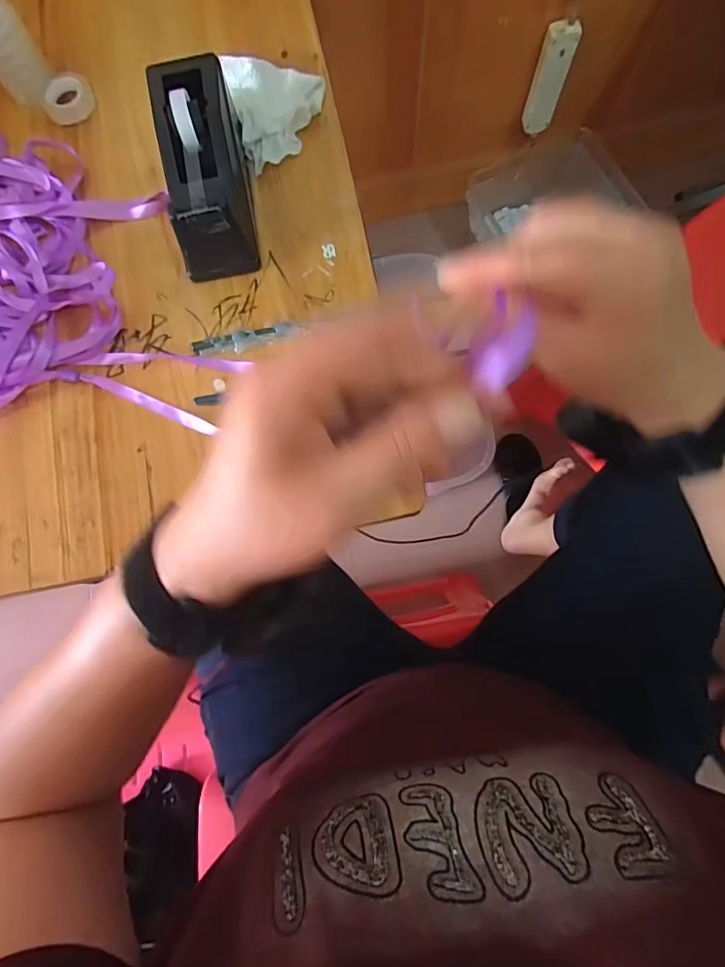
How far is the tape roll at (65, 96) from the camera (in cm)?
44.5
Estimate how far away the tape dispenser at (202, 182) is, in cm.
37.7
